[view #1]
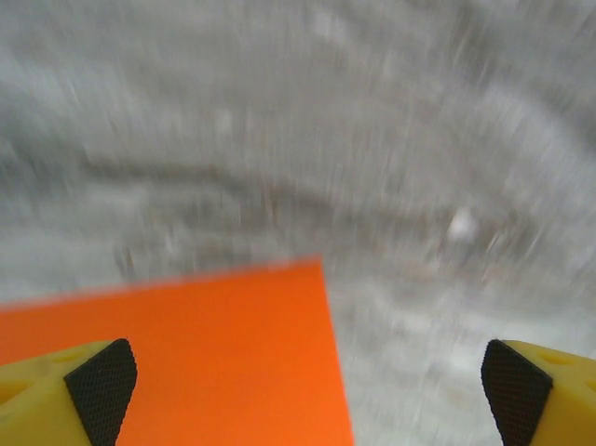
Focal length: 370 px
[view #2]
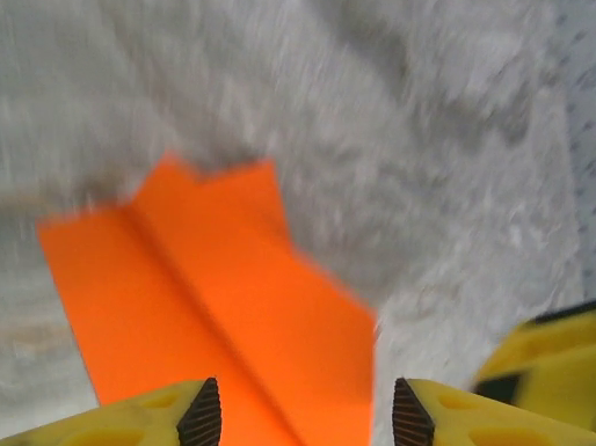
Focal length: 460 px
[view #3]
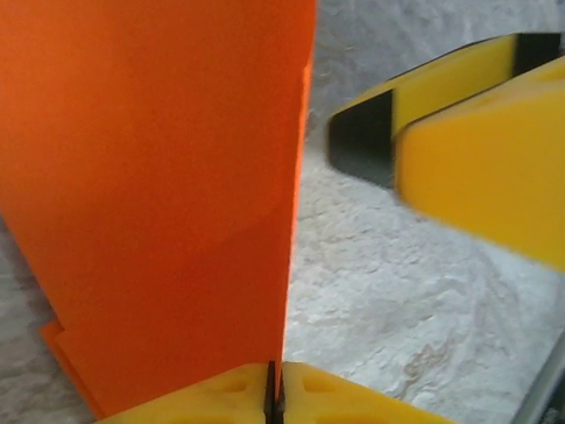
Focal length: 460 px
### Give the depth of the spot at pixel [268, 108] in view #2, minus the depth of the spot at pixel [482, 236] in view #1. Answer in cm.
-6.1 cm

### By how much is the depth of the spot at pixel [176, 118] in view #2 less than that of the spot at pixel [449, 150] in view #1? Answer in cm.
10.5 cm

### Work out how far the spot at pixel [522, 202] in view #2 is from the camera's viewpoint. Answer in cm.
43.5 cm

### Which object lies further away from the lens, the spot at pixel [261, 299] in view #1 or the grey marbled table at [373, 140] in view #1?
the grey marbled table at [373, 140] in view #1

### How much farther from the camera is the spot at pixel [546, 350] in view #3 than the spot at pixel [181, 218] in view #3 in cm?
24.0 cm

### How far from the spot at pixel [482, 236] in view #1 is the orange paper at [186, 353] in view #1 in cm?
21.3 cm

